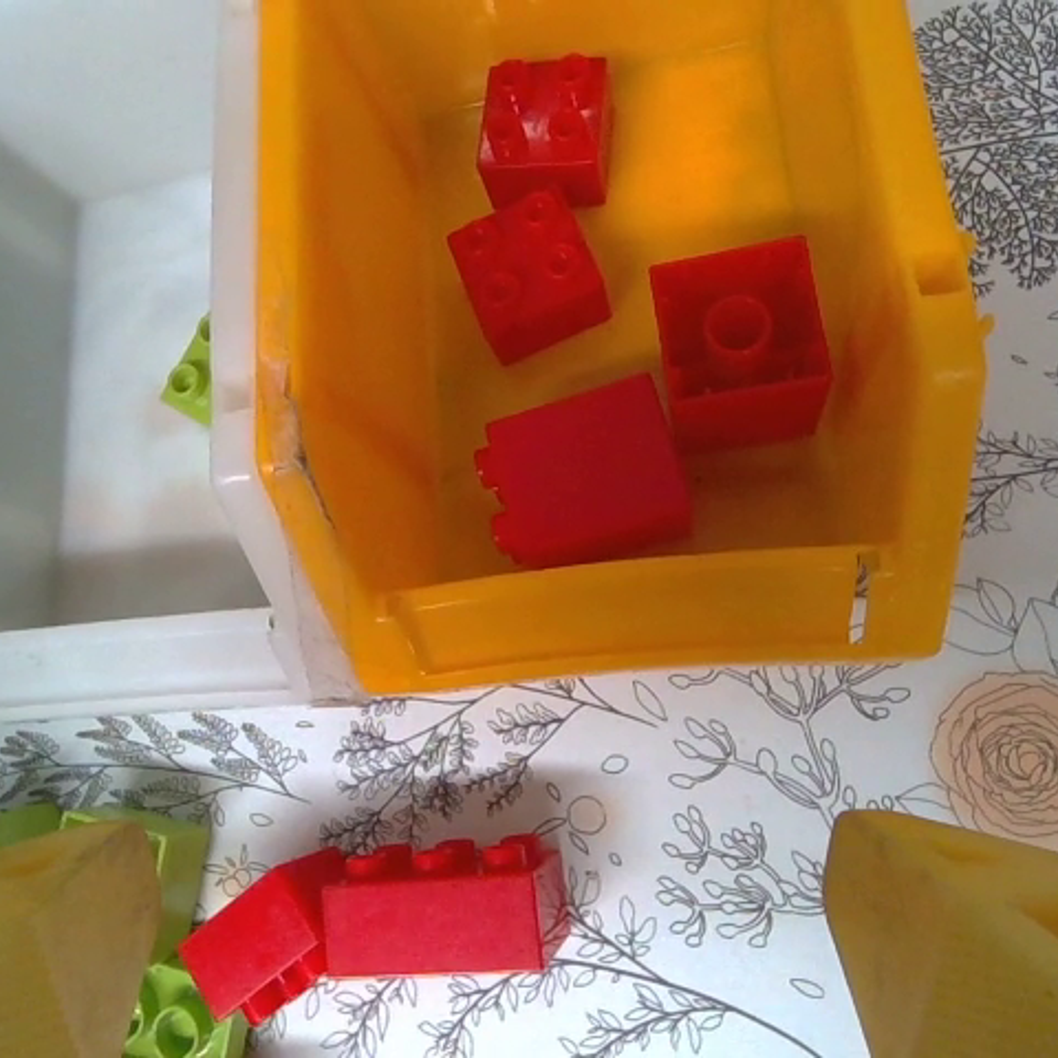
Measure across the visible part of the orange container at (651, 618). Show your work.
Actual span ≈ 13.2 cm
Opposite edges: (219, 347), (984, 347)
Span in pixels = 984 - 219 = 765 px
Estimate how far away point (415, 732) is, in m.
0.221
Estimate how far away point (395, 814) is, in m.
0.218
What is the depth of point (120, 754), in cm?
24.3
